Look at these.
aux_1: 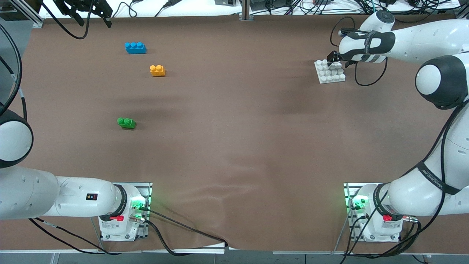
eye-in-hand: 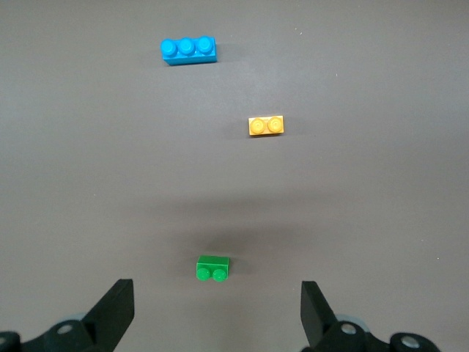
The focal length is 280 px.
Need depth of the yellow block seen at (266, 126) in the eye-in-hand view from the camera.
20.4 inches

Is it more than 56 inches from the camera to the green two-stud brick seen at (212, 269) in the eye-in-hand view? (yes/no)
No

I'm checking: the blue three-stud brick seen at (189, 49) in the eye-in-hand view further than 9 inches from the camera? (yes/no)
Yes

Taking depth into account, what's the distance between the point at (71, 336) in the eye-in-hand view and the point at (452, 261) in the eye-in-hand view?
28.2 inches

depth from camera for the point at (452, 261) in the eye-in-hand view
23.2 inches

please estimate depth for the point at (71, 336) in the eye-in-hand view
3.9 inches

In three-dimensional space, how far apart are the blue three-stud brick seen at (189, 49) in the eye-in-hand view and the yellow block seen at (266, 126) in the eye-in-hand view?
7.4 inches

